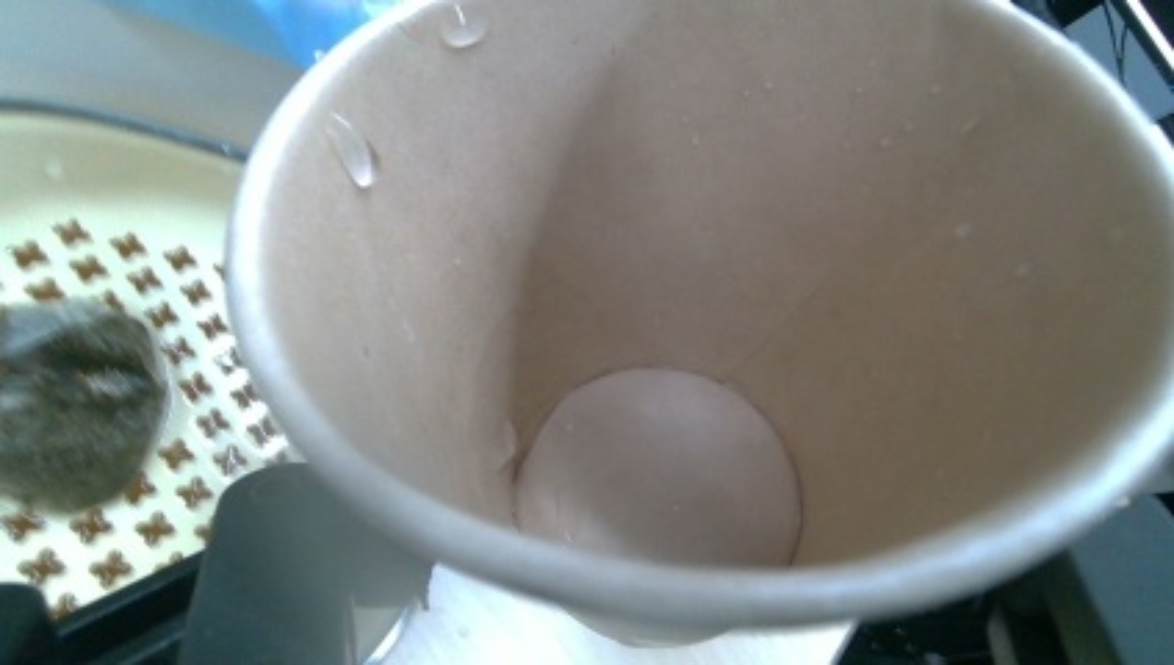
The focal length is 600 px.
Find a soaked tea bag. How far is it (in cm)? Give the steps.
Location: (84, 389)
Endpoints: (83, 303), (83, 505)
Size in the image = 505 - 303 = 202 px
Actual size: about 4.9 cm
Distance from the camera = focal length * actual size / size in the image = 600 * 4.9 / 202 = 14.6 cm
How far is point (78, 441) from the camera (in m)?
0.14
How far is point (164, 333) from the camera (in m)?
0.17
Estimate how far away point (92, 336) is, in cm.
14.7
